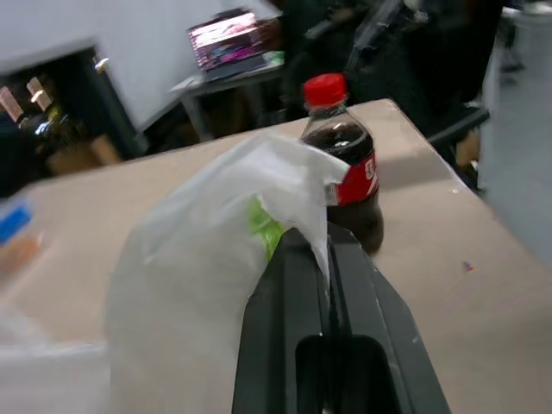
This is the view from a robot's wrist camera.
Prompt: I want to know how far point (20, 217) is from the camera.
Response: 46 cm

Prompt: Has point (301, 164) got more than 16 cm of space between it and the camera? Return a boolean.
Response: false

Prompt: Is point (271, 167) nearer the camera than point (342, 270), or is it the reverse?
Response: point (342, 270)

